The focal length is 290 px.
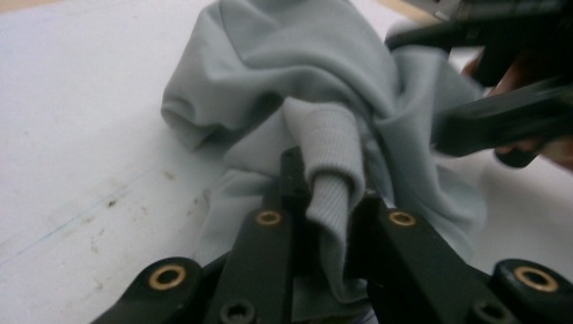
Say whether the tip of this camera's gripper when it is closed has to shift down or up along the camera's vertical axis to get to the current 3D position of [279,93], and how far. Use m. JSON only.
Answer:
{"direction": "up", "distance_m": 0.035}

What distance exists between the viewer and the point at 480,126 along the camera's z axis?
90 millimetres

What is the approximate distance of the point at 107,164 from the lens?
0.17m

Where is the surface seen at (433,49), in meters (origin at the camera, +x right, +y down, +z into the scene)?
(0.068, -0.053, 0.136)

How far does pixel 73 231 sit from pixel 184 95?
8.4 cm

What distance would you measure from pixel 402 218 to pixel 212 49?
0.11 metres

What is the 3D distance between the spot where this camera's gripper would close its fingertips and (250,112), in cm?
4.6

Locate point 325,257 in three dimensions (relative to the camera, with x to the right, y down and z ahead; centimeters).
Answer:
(1.0, 2.5, 7.7)

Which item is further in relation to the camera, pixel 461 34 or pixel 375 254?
pixel 461 34

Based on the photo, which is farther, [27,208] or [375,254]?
[27,208]

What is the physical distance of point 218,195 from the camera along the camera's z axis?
5.11 inches

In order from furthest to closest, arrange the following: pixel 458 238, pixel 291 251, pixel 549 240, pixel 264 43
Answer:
pixel 549 240 → pixel 264 43 → pixel 458 238 → pixel 291 251

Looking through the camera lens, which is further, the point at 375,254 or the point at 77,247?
the point at 77,247

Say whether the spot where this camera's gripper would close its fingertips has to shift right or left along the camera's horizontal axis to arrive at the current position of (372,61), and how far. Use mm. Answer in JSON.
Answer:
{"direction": "right", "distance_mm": 20}

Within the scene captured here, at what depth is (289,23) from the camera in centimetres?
12.9

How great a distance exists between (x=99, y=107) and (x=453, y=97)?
204mm

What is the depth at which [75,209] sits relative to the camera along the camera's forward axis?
5.74 inches

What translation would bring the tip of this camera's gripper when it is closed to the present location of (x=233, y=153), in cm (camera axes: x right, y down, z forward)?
(-3.3, -1.2, 1.7)

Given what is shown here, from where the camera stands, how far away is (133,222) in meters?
0.15

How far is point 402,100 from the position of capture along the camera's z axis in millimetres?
98

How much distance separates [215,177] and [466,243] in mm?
129

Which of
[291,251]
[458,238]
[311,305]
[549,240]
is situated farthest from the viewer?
[549,240]

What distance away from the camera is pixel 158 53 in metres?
0.24

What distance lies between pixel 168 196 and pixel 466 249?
0.14 meters

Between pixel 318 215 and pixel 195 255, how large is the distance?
0.232ft

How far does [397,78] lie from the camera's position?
0.351 ft

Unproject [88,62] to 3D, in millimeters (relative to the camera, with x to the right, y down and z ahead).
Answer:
(-148, -74, 217)
